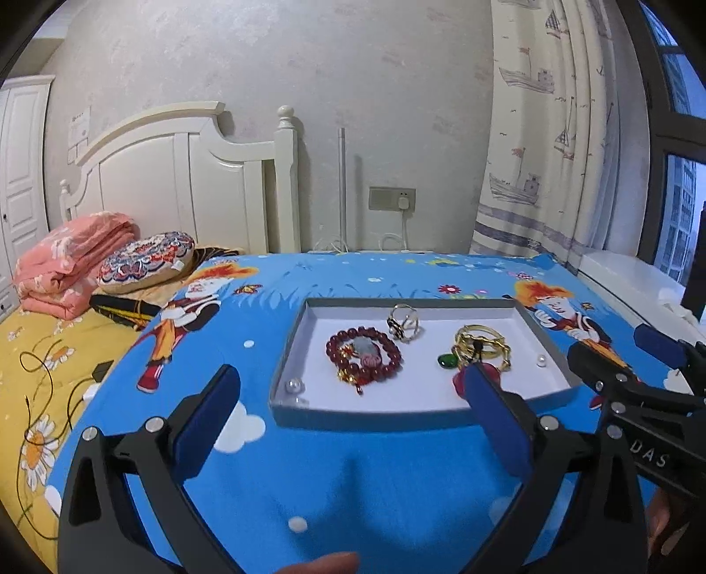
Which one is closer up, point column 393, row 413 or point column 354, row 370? point column 393, row 413
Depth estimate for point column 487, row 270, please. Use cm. about 50.5 cm
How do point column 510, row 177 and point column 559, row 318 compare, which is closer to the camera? point column 559, row 318
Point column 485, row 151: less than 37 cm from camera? no
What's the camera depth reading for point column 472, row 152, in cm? about 88.6 cm
